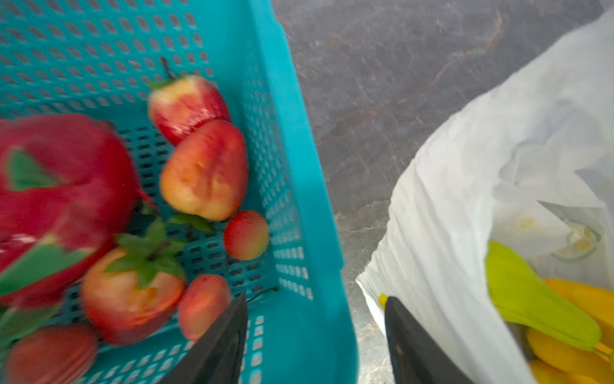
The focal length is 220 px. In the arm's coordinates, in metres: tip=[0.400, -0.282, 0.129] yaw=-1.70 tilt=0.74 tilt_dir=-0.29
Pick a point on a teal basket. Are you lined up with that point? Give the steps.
Teal basket: pixel (299, 166)
Spot straight below the gripper: (299, 297)
Error right in the picture ~ -0.005 m
Error up in the picture ~ 0.066 m
Picture right, in the arm's axes = (cos(yaw), sin(yaw)) = (cos(-1.70), sin(-1.70)) = (-0.129, -0.992)
Picture up, in the arm's axes = (-sin(yaw), cos(yaw)) = (0.992, -0.129)
Move = error right * picture right + error up * picture up = -0.005 * (-0.129, -0.992) + 0.066 * (0.992, -0.129) = (0.066, -0.004) m
Goal = tip + move = (0.400, -0.282) + (0.066, -0.004) = (0.466, -0.286) m
Distance to move = sqrt(0.066**2 + (-0.004)**2) = 0.066 m
Lined up (within 0.02 m)? 0.066 >= 0.02, so no
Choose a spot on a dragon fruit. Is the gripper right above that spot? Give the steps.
Dragon fruit: pixel (60, 186)
Spot straight below the gripper: (299, 297)
Error right in the picture ~ -0.135 m
Error up in the picture ~ 0.058 m
Picture right, in the arm's axes = (cos(yaw), sin(yaw)) = (cos(-1.70), sin(-1.70)) = (-0.129, -0.992)
Picture up, in the arm's axes = (-sin(yaw), cos(yaw)) = (0.992, -0.129)
Move = error right * picture right + error up * picture up = -0.135 * (-0.129, -0.992) + 0.058 * (0.992, -0.129) = (0.075, 0.126) m
Goal = tip + move = (0.400, -0.282) + (0.075, 0.126) = (0.475, -0.156) m
Distance to move = sqrt(0.075**2 + 0.126**2) = 0.147 m
Lined up (within 0.02 m)? 0.147 >= 0.02, so no
